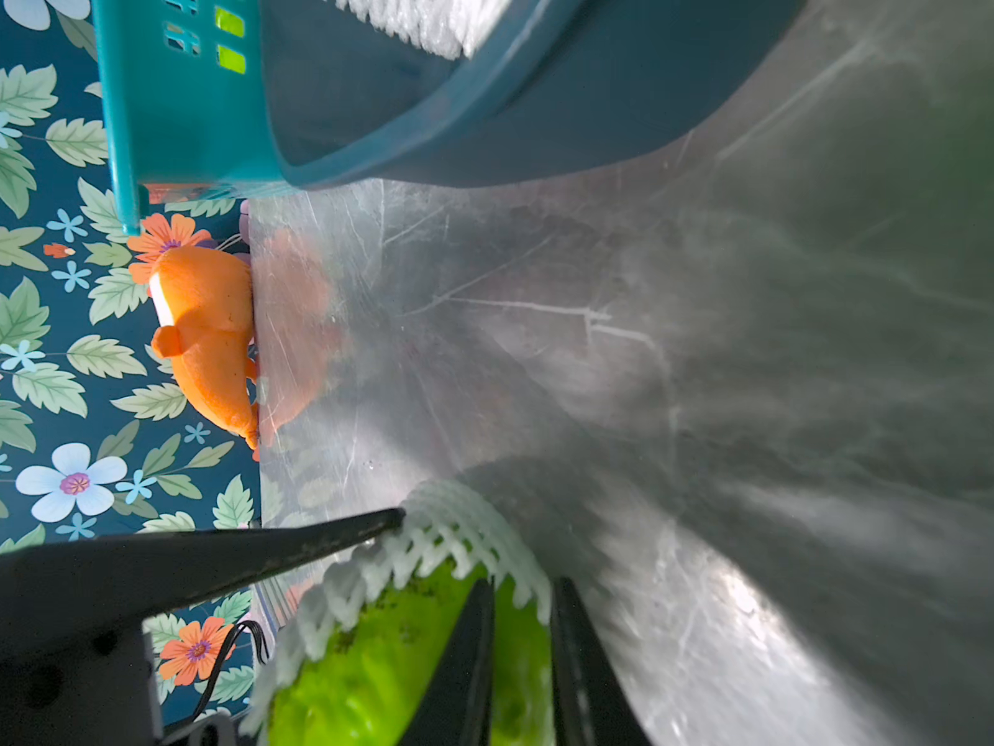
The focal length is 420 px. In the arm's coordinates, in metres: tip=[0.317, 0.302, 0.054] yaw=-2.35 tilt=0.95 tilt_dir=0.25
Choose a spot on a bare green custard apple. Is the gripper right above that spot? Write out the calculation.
Bare green custard apple: pixel (343, 679)
Going straight down, the gripper lands at: (627, 544)
Offset right in the picture: about -0.028 m
Offset up in the picture: about -0.019 m
Picture right, in the arm's axes = (cos(yaw), sin(yaw)) = (cos(-2.35), sin(-2.35)) = (-0.703, -0.711)
Picture up, in the arm's axes = (-sin(yaw), cos(yaw)) = (0.711, -0.703)
Move = offset right * picture right + offset up * picture up = -0.028 * (-0.703, -0.711) + (-0.019) * (0.711, -0.703) = (0.006, 0.033) m
New position = tip + move = (0.317, 0.302) + (0.006, 0.033) = (0.323, 0.335) m
Distance to move = sqrt(0.006^2 + 0.033^2) = 0.034 m
Lined up (within 0.02 m)? 0.034 >= 0.02, so no
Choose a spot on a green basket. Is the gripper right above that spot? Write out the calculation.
Green basket: pixel (177, 50)
Going straight down, the gripper lands at: (627, 544)
Offset right in the picture: about -0.092 m
Offset up in the picture: about 0.138 m
Picture right, in the arm's axes = (cos(yaw), sin(yaw)) = (cos(-2.35), sin(-2.35)) = (-0.703, -0.711)
Picture up, in the arm's axes = (-sin(yaw), cos(yaw)) = (0.711, -0.703)
Move = offset right * picture right + offset up * picture up = -0.092 * (-0.703, -0.711) + 0.138 * (0.711, -0.703) = (0.163, -0.032) m
New position = tip + move = (0.317, 0.302) + (0.163, -0.032) = (0.480, 0.270) m
Distance to move = sqrt(0.163^2 + (-0.032)^2) = 0.166 m
Lined up (within 0.02 m)? 0.166 >= 0.02, so no
